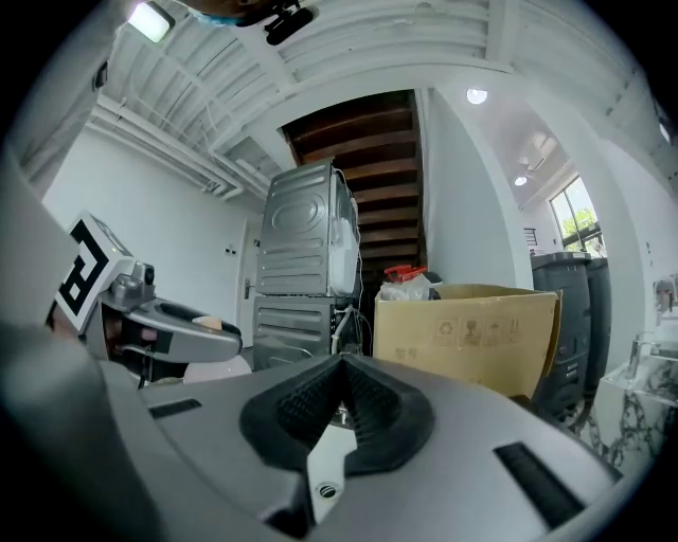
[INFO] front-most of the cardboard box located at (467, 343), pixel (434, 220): the cardboard box located at (467, 343)
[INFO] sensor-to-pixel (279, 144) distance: 1.31m
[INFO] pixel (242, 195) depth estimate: 2.24m
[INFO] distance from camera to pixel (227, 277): 2.06m
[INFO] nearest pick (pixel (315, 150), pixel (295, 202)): pixel (295, 202)
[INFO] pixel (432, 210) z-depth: 1.50m
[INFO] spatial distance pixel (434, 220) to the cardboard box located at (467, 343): 1.54m
